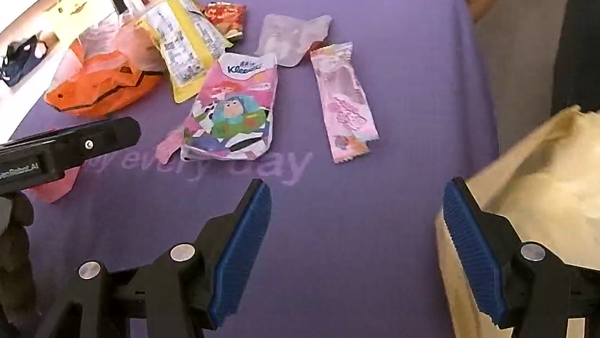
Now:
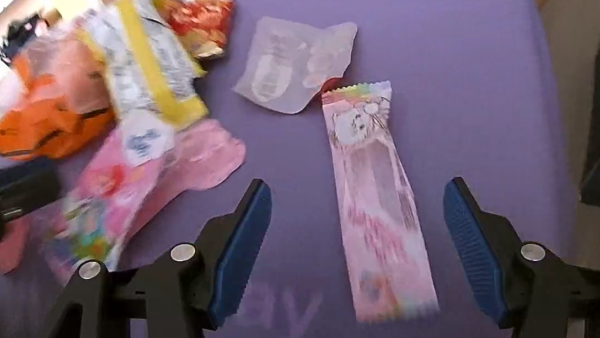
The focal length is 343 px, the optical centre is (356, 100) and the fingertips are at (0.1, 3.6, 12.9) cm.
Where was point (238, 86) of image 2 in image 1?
[255, 54]
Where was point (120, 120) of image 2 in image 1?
[172, 76]
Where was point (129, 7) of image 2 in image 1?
[177, 3]
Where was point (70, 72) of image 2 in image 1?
[131, 46]
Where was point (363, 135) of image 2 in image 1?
[335, 65]
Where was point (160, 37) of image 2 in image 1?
[201, 23]
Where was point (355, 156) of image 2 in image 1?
[330, 77]
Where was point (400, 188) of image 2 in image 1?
[355, 87]
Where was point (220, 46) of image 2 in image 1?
[240, 31]
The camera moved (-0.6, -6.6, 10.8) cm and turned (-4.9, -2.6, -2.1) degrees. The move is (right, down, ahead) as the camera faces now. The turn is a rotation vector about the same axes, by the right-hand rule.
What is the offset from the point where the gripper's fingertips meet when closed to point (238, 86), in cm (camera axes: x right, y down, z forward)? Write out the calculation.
Same point in image 1: (255, 54)
Lens distortion: small
Corrected for the turn = (255, 54) rotated by (4.9, 2.6, 2.1) degrees = (273, 21)
Disparity in y = 21 - 86 = -65 px
Pixels from centre = 21 - 100 = -79 px
Depth = (focal length * move down - pixels from centre * move ahead) / disparity = (343 * (-6.6) - (-79) * 10.8) / (-65) = (-2263.8 - (-853.2)) / (-65) = -1410.6 / (-65) = 21.7 cm
Right of the camera ~ -7.8 cm
Down from the camera ~ -0.9 cm
Offset = (right, down, depth) - fingertips = (-7.8, -0.9, 21.7) - (0.1, 3.6, 12.9) = (-7.9, -4.5, 8.8) cm
If I closed now, would that point be between the fingertips? no
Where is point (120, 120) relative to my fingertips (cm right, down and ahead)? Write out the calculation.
Same point in image 1: (172, 76)
Lens distortion: too large to triangulate
Depth ~ 18.1 cm
Right of the camera ~ -15.1 cm
Down from the camera ~ 1.3 cm
Offset = (right, down, depth) - fingertips = (-15.1, 1.3, 18.1) - (0.1, 3.6, 12.9) = (-15.2, -2.3, 5.2) cm
If I closed now, would that point be between the fingertips? no
